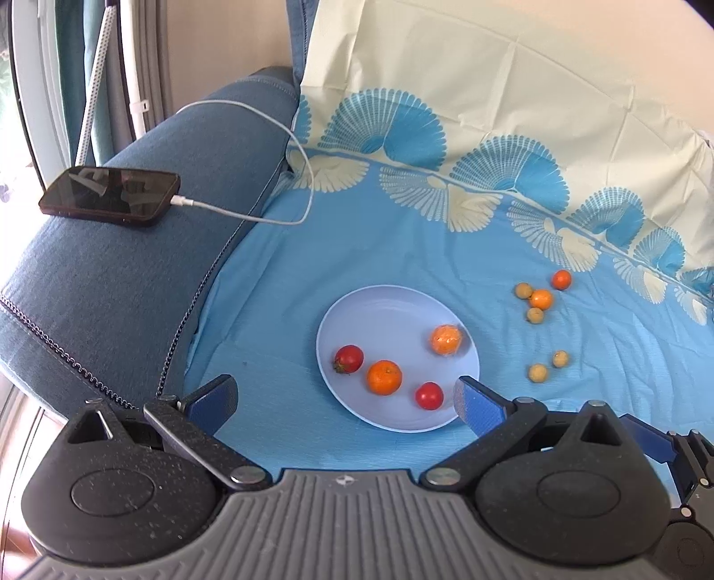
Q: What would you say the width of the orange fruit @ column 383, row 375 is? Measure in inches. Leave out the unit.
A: 1.5
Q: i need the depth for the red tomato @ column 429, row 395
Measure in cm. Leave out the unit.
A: 33.2
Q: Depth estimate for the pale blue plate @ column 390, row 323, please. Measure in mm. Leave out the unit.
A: 407
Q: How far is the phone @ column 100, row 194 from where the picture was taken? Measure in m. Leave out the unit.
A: 0.244
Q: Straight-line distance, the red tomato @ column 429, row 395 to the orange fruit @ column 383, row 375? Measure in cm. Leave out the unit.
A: 5.5
